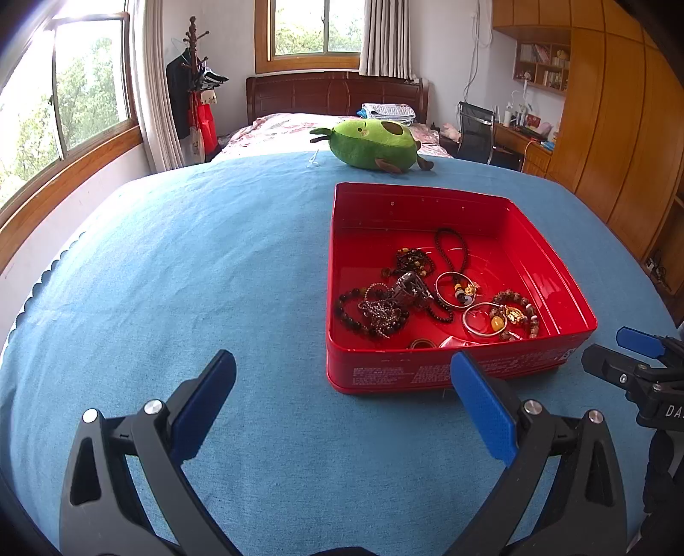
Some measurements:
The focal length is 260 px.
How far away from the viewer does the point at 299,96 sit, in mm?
2056 mm

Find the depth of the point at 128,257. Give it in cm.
32 cm

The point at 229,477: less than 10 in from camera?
yep

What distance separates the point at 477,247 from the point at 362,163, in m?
0.29 m

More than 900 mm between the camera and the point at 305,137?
yep

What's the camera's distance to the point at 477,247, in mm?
350 mm

